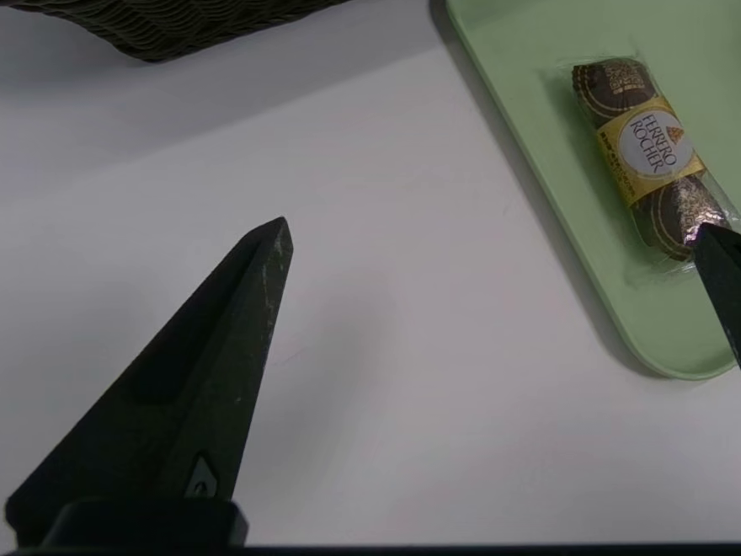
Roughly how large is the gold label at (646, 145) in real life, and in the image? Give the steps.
Real size ≈ 4.2 cm
Edge pixels: (630, 110), (665, 185)
Apparent size = √((665 - 630)² + (185 - 110)²) = 83 px
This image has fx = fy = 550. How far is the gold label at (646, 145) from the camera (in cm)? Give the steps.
Distance = focal length · real size / apparent size = 550 · 4.2 / 83 = 27.8 cm
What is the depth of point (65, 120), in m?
0.282
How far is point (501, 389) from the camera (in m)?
0.260
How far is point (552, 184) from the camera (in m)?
0.289
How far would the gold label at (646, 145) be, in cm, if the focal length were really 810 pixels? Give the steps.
Distance = focal length · real size / apparent size = 810 · 4.2 / 83 = 41.0 cm
